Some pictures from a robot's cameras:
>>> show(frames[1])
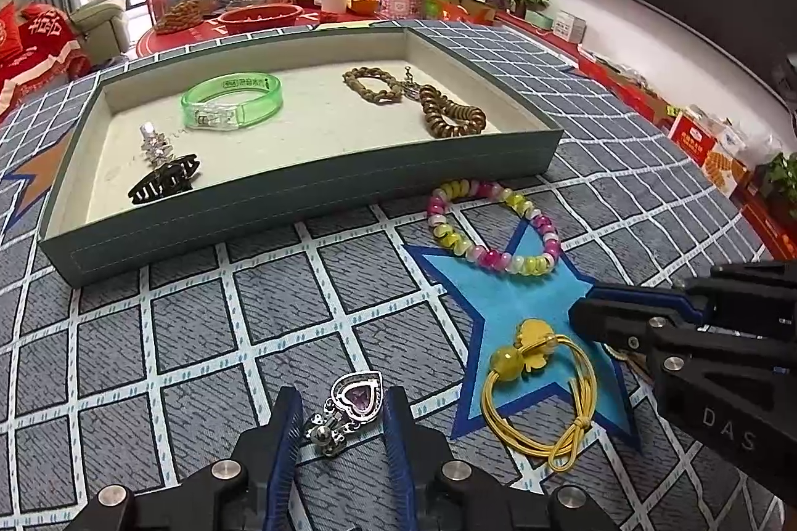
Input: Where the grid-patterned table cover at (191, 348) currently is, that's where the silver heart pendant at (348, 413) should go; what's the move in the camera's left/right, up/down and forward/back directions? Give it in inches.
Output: 2.4in to the left, 0.7in up and 0.7in forward
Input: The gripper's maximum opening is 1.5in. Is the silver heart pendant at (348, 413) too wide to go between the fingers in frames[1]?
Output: No
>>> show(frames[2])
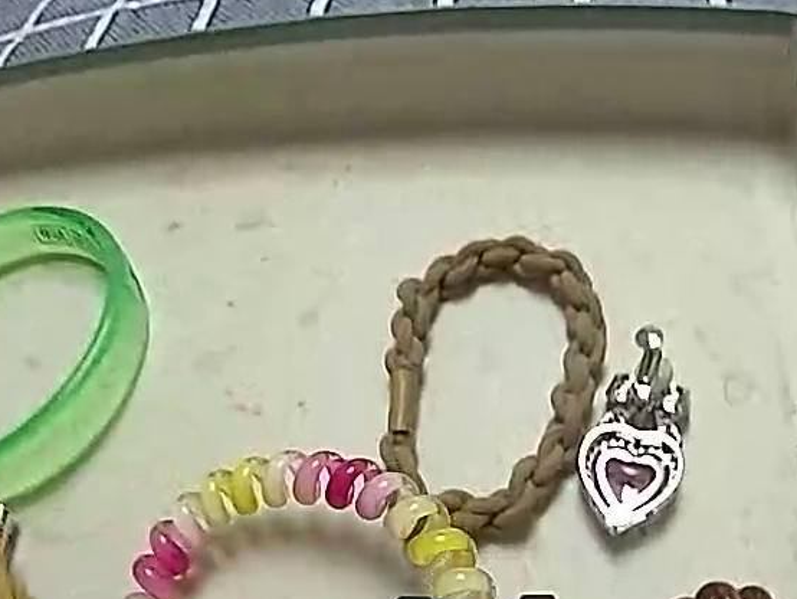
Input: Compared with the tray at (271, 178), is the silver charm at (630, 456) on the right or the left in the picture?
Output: Right
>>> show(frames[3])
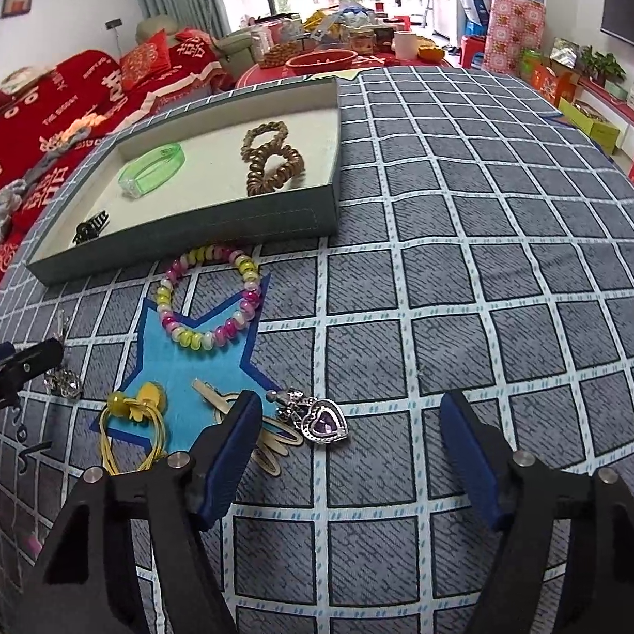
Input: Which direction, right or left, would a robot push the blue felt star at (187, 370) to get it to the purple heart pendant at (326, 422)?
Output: Right
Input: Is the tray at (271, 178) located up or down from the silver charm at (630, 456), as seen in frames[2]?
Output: Up
